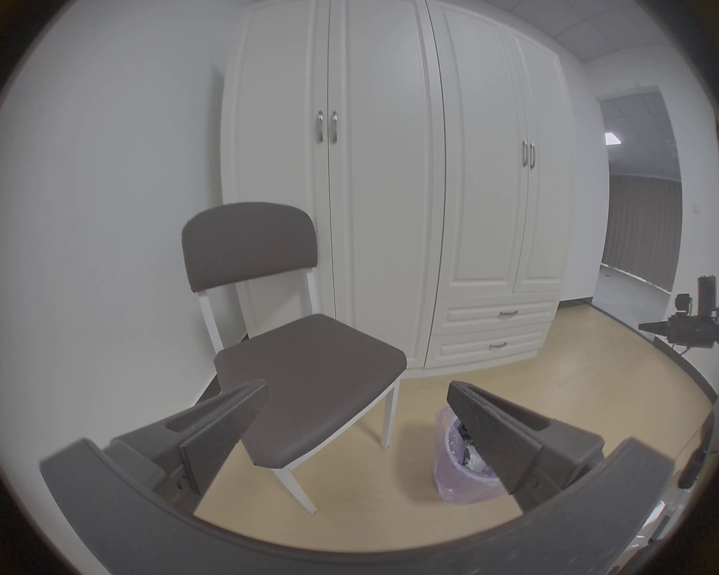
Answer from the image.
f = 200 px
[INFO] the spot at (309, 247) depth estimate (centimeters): 61.4
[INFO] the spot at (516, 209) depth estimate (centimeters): 64.5
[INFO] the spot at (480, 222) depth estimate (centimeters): 66.3
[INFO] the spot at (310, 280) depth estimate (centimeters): 66.1
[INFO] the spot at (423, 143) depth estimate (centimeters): 56.3
